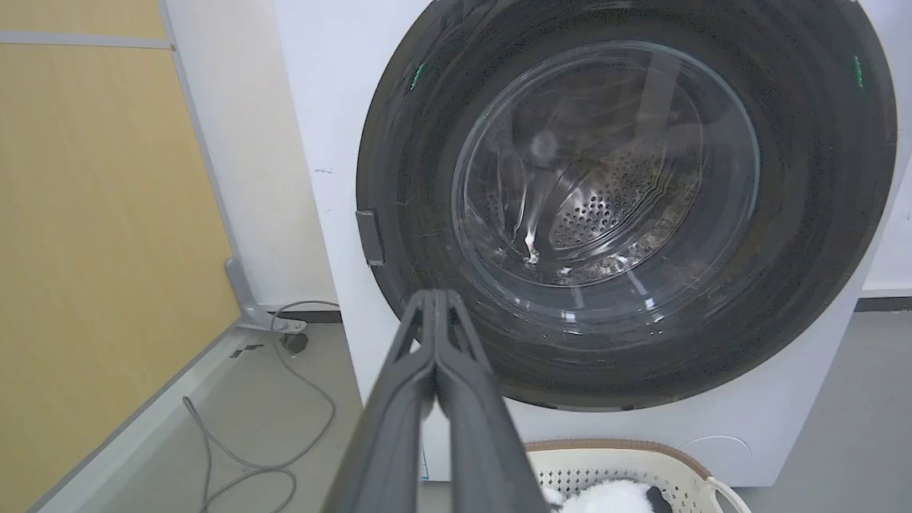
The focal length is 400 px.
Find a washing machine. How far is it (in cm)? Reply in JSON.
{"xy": [609, 162], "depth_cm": 43.0}
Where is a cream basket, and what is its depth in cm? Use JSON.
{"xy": [573, 462], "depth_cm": 54.3}
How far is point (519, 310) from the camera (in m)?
0.489
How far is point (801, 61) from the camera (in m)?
0.305
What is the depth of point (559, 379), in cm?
46.6
